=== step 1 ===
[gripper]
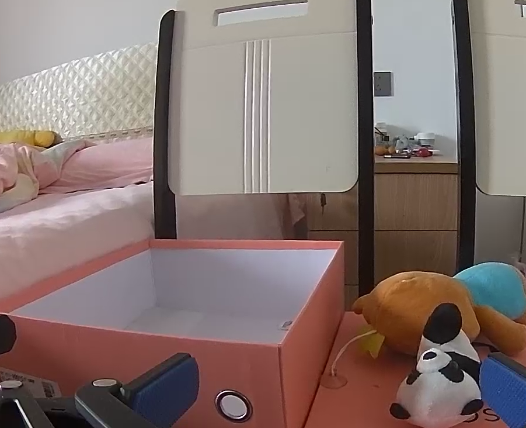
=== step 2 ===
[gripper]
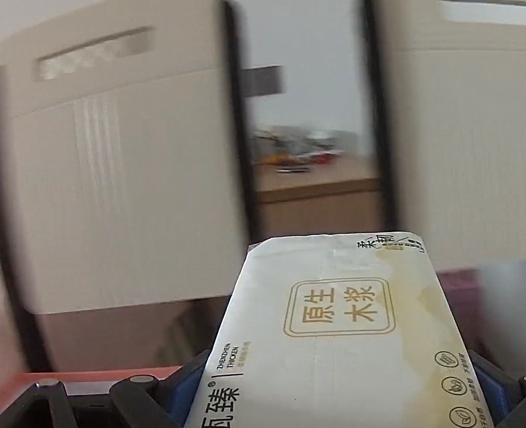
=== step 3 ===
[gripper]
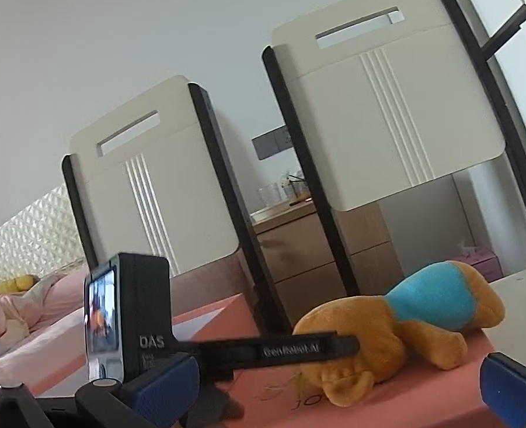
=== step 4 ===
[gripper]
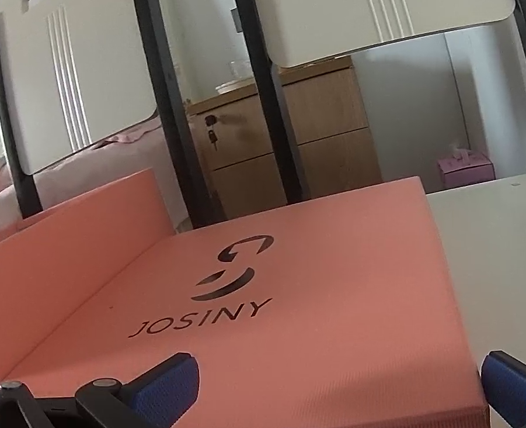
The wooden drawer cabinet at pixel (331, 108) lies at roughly 37.6 inches from the camera.
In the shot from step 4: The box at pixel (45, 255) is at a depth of 13.3 inches.
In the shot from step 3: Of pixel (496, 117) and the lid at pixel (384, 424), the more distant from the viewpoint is pixel (496, 117).
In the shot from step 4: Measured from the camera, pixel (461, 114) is 49.6 inches away.
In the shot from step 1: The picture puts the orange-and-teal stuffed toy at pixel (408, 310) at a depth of 14.3 inches.
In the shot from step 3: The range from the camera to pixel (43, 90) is 72.0 inches.
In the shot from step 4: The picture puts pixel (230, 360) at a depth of 7.9 inches.
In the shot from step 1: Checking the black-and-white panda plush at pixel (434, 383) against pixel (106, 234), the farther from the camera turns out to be pixel (106, 234).
